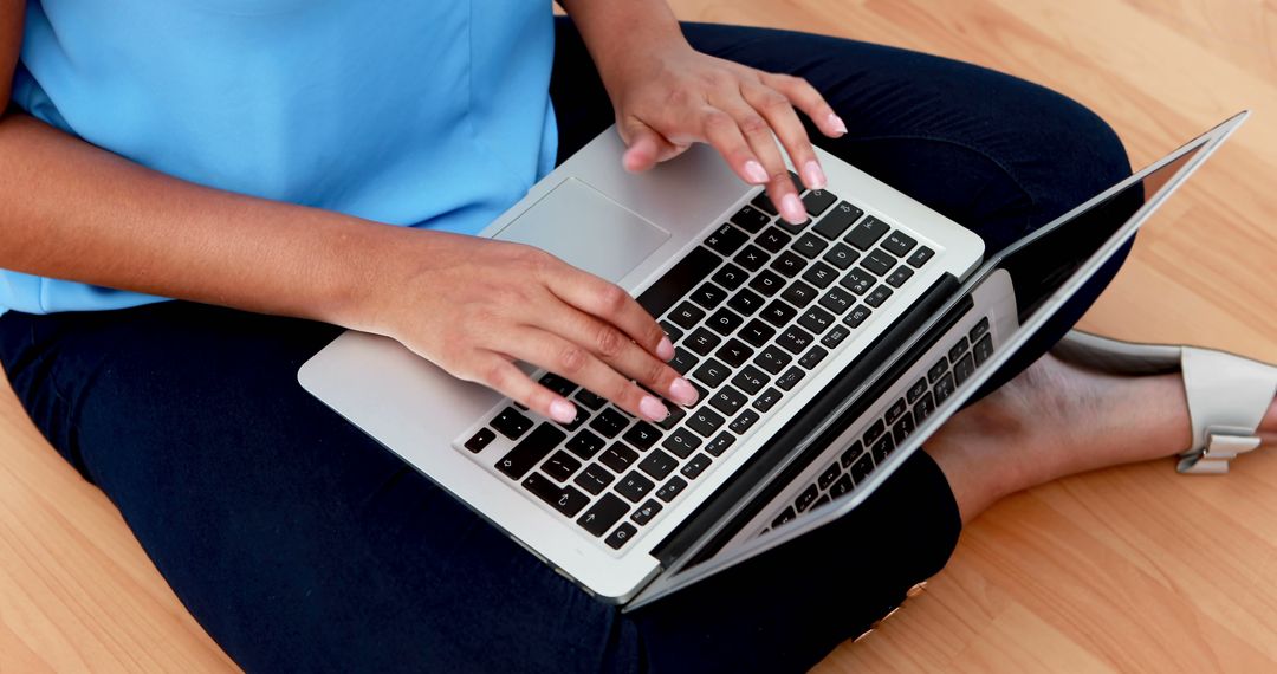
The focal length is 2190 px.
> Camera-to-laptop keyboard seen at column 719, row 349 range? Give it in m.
1.28 m
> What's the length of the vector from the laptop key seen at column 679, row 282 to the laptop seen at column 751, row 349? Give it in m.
0.07 m
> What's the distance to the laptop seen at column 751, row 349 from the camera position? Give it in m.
1.28 m
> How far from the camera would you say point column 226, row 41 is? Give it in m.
1.22 m
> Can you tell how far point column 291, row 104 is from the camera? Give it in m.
1.26 m
